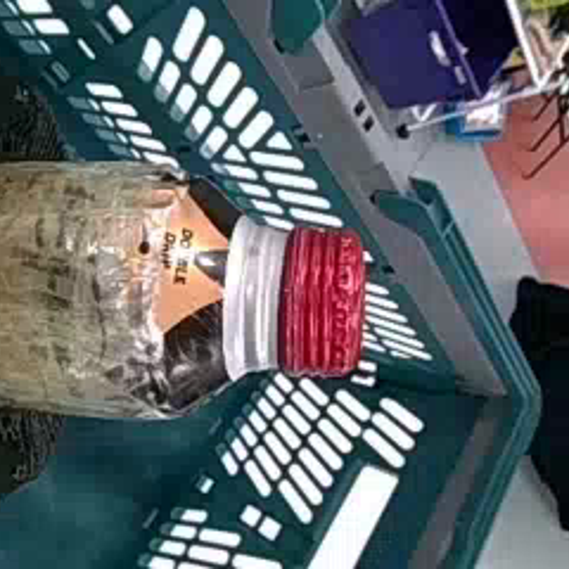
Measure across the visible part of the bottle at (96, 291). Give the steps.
True size ≈ 6.7 cm
Edges: (96, 164), (96, 416)
Size in the image = 416 - 164 = 252 px
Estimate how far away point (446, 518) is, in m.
0.287
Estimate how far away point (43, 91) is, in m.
0.358
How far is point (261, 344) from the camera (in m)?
0.131
